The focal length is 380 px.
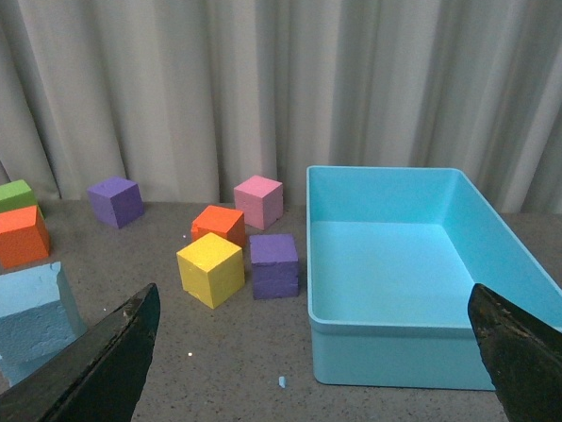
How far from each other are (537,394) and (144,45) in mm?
638

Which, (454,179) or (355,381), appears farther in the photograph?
(454,179)

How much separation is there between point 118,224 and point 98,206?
0.048 m

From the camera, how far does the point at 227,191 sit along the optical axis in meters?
0.736

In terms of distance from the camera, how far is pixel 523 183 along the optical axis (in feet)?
2.226

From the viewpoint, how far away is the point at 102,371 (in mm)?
72

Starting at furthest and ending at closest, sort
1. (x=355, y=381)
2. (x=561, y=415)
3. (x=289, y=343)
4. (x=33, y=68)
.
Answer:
(x=33, y=68), (x=289, y=343), (x=355, y=381), (x=561, y=415)

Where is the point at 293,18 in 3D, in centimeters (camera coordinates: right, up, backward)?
(2.0, 30.4, -59.0)

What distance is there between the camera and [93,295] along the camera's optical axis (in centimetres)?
49.6

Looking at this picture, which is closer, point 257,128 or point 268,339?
point 268,339

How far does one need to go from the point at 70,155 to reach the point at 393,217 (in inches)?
22.66

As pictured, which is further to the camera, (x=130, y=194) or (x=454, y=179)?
(x=130, y=194)

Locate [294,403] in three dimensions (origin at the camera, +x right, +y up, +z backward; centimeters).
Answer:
(1.3, -18.7, -36.4)

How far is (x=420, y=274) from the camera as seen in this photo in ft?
1.738

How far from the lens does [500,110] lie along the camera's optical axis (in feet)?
2.076

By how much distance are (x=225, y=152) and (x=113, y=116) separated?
0.206 meters

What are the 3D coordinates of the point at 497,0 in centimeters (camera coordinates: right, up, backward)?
(32.3, 31.4, -55.7)

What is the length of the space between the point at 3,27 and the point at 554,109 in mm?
898

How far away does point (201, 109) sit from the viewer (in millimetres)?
632

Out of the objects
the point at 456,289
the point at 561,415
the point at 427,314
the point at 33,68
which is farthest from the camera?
the point at 33,68

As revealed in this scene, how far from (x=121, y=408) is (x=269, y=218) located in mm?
558

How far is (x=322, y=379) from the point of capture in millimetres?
375

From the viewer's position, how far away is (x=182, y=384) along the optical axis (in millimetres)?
382
